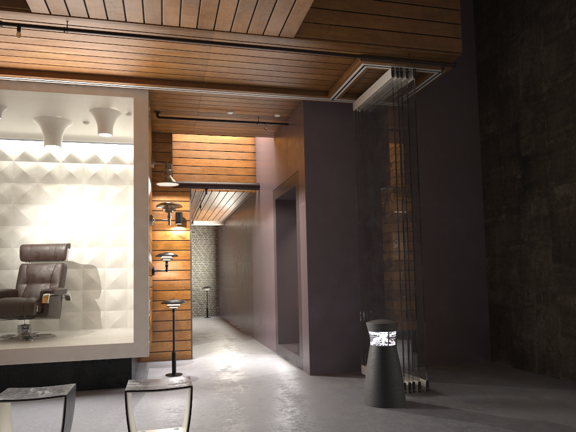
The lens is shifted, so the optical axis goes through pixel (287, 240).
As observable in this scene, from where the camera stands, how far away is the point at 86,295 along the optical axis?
635cm

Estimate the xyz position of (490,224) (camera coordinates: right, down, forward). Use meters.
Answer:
(2.42, -0.19, 5.97)

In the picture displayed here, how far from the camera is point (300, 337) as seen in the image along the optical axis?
5801 mm

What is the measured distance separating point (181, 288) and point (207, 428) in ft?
10.9

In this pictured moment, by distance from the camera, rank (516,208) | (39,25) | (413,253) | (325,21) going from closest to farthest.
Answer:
(39,25), (325,21), (413,253), (516,208)

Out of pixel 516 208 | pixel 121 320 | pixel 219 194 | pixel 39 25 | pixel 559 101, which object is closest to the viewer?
pixel 39 25

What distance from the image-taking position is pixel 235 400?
437 cm

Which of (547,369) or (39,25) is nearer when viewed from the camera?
(39,25)

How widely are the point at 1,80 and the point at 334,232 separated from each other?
3.66 meters

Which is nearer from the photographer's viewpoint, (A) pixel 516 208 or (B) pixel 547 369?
(B) pixel 547 369

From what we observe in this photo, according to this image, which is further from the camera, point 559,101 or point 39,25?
point 559,101

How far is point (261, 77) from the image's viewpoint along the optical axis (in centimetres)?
498

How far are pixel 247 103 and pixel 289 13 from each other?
6.45ft

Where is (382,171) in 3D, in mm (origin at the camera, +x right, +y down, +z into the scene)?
(916, -673, 4813)

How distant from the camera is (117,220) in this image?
6509mm

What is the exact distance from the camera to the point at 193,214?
11282 millimetres

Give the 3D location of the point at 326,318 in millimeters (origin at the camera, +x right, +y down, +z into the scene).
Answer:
(426, 860, 5511)

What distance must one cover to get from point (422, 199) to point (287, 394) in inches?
111

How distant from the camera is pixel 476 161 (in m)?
6.12

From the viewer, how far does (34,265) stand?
585cm

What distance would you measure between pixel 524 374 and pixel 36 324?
5.69 meters

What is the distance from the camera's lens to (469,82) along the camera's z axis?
244 inches

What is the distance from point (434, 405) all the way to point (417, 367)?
0.46 meters
